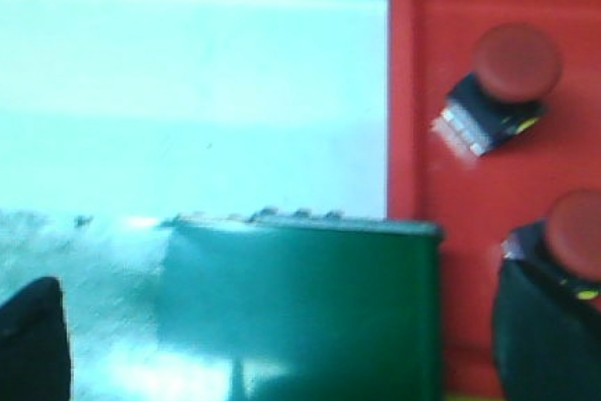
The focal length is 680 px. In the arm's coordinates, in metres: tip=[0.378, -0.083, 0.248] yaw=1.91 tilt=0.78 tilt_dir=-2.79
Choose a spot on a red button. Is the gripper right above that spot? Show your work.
Red button: at (518, 63)
Spot straight below the gripper: (298, 389)
Error right in the picture ≈ 0.100 m
Error up in the picture ≈ 0.131 m
Picture right, in the arm's axes = (cos(yaw), sin(yaw)) = (cos(1.91), sin(1.91)) = (-0.333, 0.943)
Picture up, in the arm's axes = (-sin(yaw), cos(yaw)) = (-0.943, -0.333)
Move = error right · picture right + error up · picture up = 0.100 · (-0.333, 0.943) + 0.131 · (-0.943, -0.333) = (-0.157, 0.051) m
New position = tip + move = (0.378, -0.083) + (-0.157, 0.051) = (0.221, -0.032) m
Length of the move = √((-0.157)² + 0.051²) = 0.165 m
Lined up (within 0.02 m)? 0.165 ≥ 0.02, so no
